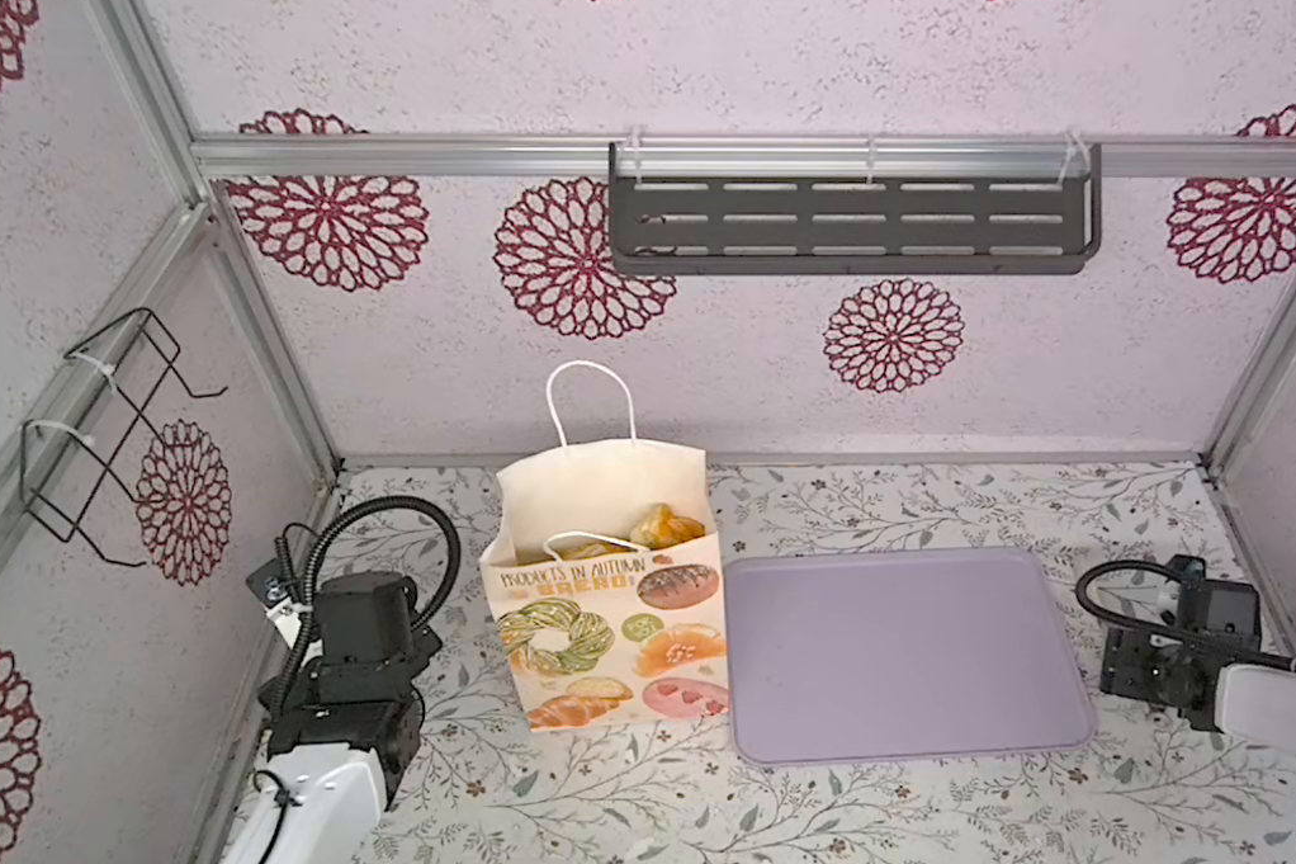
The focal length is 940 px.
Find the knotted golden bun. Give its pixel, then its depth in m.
(660, 528), 0.901 m
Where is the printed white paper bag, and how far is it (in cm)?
(606, 585), 83.1 cm
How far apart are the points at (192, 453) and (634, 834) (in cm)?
60.6
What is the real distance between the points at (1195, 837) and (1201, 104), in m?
0.716
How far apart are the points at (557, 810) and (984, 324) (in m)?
0.738
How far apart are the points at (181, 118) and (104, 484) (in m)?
0.384
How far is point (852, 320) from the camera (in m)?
1.131
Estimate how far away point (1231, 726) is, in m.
0.710
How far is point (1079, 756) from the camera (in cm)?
97.2
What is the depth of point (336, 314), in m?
1.104
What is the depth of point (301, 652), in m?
0.658
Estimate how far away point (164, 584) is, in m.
0.938
